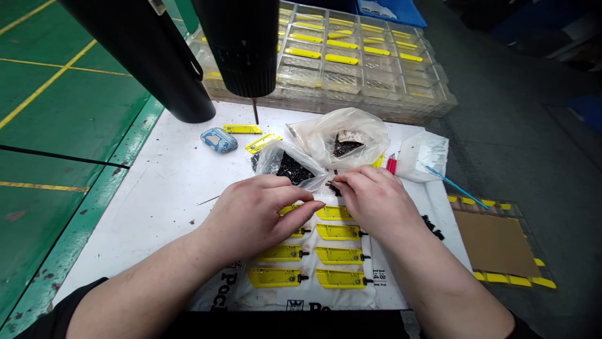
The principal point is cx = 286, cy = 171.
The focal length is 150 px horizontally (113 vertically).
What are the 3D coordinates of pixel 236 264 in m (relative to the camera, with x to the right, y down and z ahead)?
(-0.073, 0.181, 0.217)

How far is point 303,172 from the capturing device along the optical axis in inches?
10.97

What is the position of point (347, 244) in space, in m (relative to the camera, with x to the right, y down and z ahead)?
(0.102, 0.162, 0.246)

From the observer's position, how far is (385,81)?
33.1cm

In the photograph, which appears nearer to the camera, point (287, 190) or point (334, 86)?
point (287, 190)

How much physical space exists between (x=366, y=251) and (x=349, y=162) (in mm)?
199

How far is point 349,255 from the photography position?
0.779 feet

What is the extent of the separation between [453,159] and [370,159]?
1.879 metres

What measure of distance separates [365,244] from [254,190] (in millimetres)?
240

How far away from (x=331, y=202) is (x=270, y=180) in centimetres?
15.5

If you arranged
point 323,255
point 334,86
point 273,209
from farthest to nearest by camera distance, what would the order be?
point 334,86 → point 323,255 → point 273,209

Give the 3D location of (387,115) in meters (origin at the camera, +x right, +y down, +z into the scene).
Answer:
(0.242, -0.177, 0.354)

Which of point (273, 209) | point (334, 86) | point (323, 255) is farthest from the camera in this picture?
point (334, 86)

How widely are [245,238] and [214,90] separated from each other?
0.382 m

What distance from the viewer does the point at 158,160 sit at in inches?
10.42

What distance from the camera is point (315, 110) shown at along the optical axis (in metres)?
0.363

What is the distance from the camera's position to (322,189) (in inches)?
11.00

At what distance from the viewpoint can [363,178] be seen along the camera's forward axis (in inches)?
8.41

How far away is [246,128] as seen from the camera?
30.7 centimetres

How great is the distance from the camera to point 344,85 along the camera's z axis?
308mm

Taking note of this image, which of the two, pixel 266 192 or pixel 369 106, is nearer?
pixel 266 192

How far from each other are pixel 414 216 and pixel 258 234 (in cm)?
19.2

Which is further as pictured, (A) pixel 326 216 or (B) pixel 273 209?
(A) pixel 326 216
